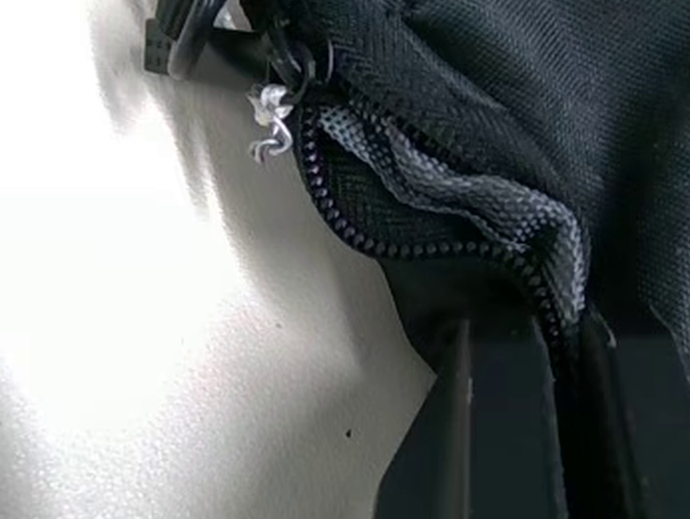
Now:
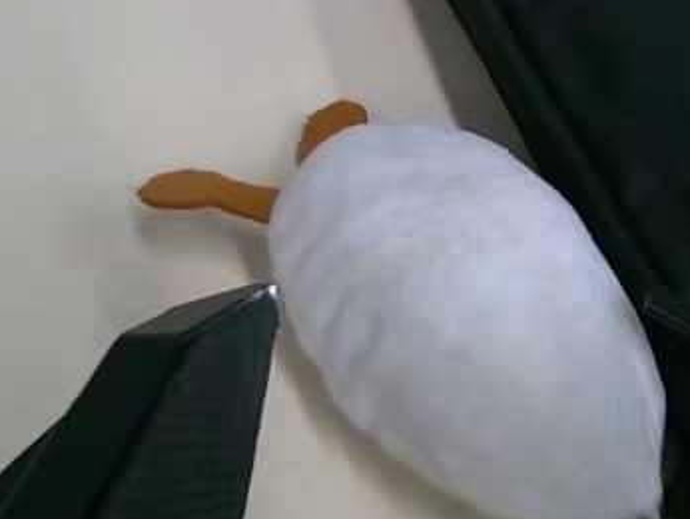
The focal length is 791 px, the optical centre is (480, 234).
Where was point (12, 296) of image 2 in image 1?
out of view
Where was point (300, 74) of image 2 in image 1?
out of view
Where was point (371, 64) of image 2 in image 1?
out of view
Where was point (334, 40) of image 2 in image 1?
out of view
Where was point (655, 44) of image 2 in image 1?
out of view
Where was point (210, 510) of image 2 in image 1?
on the gripper
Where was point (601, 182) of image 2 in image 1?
out of view
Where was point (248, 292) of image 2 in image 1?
on the gripper
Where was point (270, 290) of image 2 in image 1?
out of view
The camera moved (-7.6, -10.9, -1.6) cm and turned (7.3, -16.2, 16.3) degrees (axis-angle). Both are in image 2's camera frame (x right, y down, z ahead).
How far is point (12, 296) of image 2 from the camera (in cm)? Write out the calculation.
Match in image 1: out of view, so can't triangulate
Estimated depth: about 15.5 cm
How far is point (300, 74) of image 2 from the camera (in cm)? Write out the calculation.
Match in image 1: out of view, so can't triangulate
Estimated depth: about 20.9 cm
